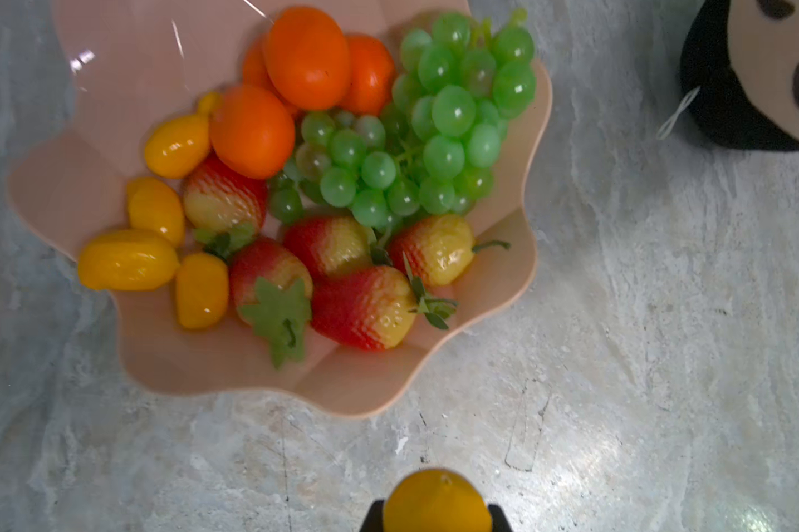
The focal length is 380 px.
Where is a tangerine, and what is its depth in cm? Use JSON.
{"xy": [251, 127], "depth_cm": 18.4}
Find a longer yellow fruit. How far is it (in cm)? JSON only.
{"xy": [128, 260], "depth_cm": 16.9}
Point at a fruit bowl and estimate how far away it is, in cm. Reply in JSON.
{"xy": [155, 35], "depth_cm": 19.9}
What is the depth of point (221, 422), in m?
0.227
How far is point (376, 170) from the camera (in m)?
0.191
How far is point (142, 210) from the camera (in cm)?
18.6
